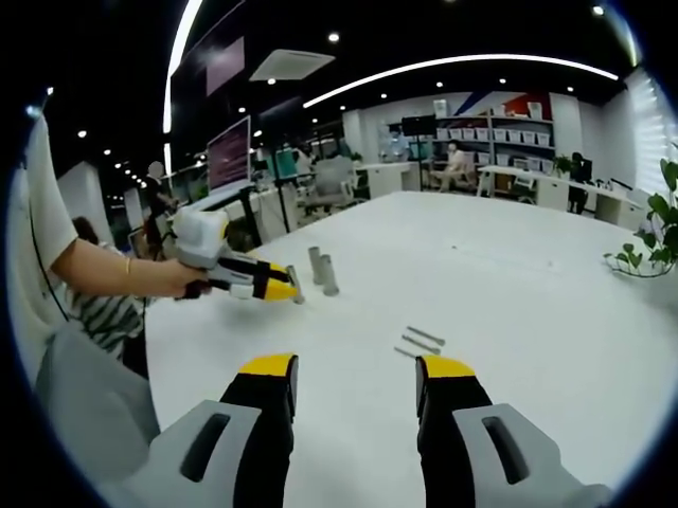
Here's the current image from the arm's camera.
(1) Please report the distance between the lens and the spot at (248, 185). Report lengths in inches. A rough figure will do.
Solution: That's 24 inches.
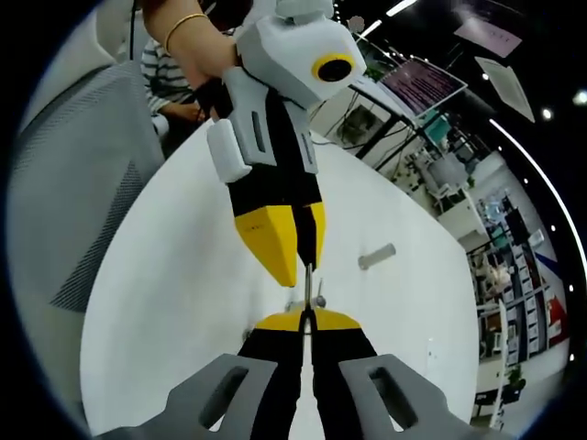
(2) Please report the distance between the lens and the spot at (432, 305). Report lengths in inches. A rough figure will do.
Solution: That's 15 inches.
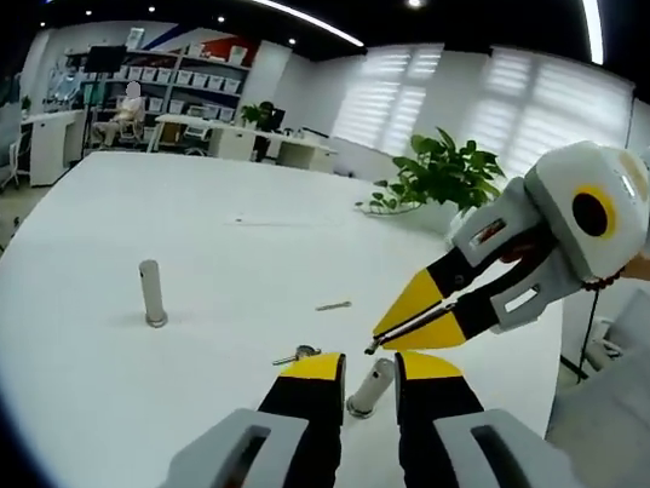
(3) Please report the distance between the lens and the loose cotter pin at (332, 304). Report lengths in inches. A rough figure will do.
Solution: That's 13 inches.
